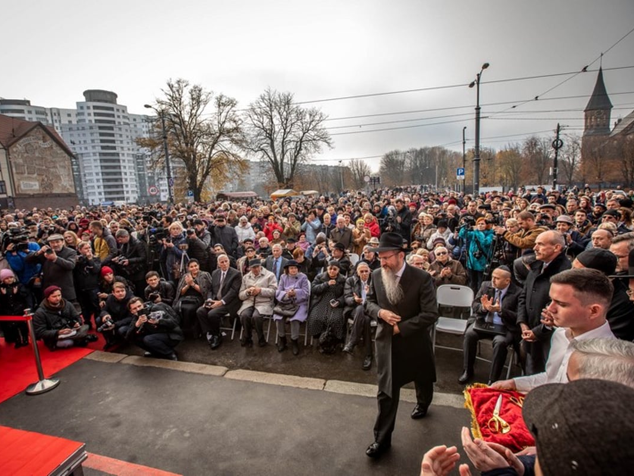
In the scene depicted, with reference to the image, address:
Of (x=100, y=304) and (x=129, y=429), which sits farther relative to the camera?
(x=100, y=304)

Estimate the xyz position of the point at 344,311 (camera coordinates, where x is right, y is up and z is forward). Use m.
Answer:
(0.48, -1.31, 5.70)

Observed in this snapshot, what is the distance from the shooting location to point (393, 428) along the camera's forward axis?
3.32 m

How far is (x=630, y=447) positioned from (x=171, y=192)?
24.3 metres

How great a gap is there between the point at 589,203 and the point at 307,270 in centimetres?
1075

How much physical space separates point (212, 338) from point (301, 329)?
1.82 metres

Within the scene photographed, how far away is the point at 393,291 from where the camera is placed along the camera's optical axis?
3433 millimetres

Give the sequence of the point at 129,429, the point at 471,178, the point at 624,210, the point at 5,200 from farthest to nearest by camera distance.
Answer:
the point at 471,178, the point at 5,200, the point at 624,210, the point at 129,429

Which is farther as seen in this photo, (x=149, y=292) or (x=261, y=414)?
(x=149, y=292)

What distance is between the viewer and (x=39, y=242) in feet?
28.5

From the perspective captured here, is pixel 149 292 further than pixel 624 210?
No

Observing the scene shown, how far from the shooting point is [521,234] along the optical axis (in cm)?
604

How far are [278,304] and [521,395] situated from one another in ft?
14.5

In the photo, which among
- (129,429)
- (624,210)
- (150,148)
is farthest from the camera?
(150,148)

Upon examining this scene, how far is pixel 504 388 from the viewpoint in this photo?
2.42 m

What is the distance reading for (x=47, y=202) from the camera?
42347mm

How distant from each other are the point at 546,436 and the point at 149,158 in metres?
36.8

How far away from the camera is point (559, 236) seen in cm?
382

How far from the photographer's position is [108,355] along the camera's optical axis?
5.83m

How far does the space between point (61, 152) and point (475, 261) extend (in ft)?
186

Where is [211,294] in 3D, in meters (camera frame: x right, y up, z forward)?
(-2.22, -1.19, 6.61)

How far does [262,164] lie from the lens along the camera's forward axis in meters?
41.6

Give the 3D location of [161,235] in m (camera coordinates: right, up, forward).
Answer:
(-4.20, 0.08, 8.43)
